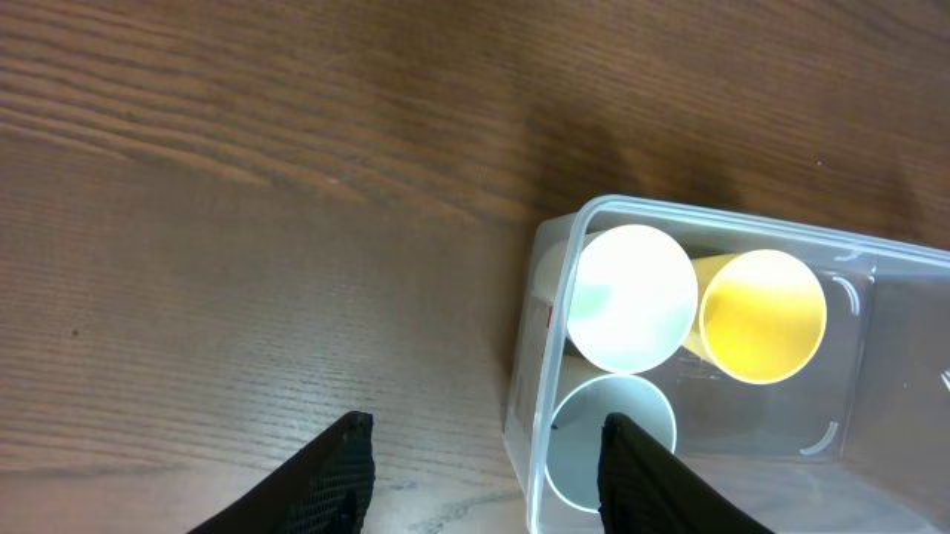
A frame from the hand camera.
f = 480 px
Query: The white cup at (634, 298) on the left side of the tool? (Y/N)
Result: N.
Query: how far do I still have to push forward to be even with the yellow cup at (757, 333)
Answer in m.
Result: 0.177 meters.
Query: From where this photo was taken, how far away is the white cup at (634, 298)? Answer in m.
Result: 0.262 meters.
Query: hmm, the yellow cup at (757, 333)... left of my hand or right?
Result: Right.
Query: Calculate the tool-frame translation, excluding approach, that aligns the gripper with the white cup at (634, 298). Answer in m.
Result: 0.085 meters to the right and 0.059 meters down.
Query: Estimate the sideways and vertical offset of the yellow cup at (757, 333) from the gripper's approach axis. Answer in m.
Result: 0.172 meters to the right and 0.094 meters down.
